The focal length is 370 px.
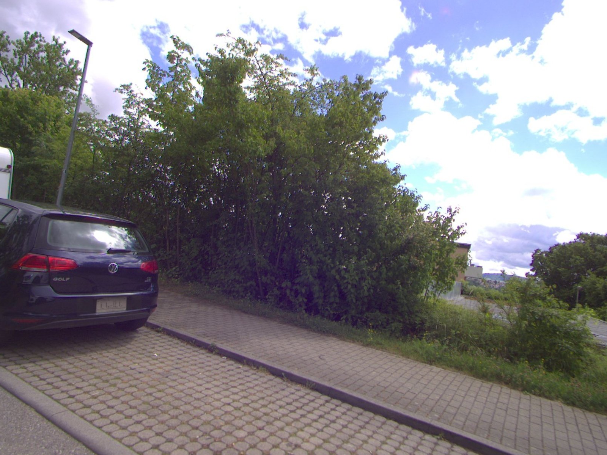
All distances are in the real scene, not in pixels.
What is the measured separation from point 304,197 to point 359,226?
141 centimetres

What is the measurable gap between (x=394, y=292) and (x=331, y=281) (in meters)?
1.27

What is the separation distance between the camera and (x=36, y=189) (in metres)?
13.2

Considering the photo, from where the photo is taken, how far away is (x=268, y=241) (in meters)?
10.1

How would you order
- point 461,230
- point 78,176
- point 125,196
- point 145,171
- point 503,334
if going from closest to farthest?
point 503,334 < point 461,230 < point 145,171 < point 125,196 < point 78,176

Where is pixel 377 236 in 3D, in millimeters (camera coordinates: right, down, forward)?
(1371, 162, 6895)

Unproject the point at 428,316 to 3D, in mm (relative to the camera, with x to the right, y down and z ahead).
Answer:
(2240, 1523, 6582)

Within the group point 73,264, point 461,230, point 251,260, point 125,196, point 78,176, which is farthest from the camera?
point 78,176

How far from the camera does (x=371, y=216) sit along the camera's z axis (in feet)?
22.1

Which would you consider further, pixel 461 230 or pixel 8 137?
pixel 8 137

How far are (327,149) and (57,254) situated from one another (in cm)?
483

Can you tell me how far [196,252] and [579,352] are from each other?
25.7 ft

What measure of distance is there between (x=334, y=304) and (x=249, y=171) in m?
3.00

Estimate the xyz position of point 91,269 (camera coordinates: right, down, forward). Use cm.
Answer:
(-218, 42, 393)

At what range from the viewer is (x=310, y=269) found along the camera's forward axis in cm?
709

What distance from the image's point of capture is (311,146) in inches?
280

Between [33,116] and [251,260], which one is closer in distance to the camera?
[251,260]

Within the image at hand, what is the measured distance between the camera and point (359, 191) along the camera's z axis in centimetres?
726

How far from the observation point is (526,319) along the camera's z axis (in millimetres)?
5904

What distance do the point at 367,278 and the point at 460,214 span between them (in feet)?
7.83

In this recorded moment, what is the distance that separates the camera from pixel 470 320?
22.6ft

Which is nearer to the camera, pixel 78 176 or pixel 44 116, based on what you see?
pixel 78 176

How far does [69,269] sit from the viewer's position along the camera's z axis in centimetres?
383
